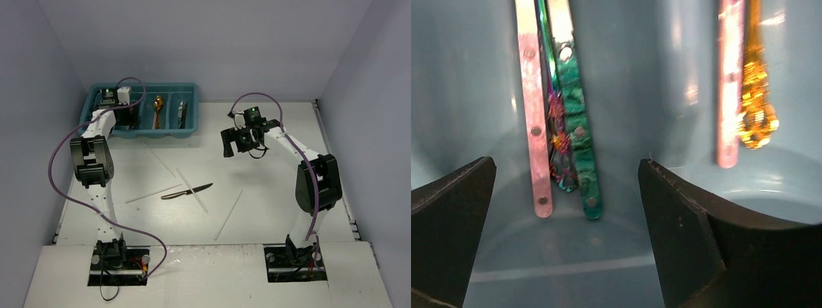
### Distance from the jaw tips to the gold spoon located at (756, 96) along the approach axis? Roughly is fine.
2 inches

### Exercise: find the lateral displacement from the fingertips to the gold spoon located at (756, 96). Roughly is fine.
Right: 4 inches

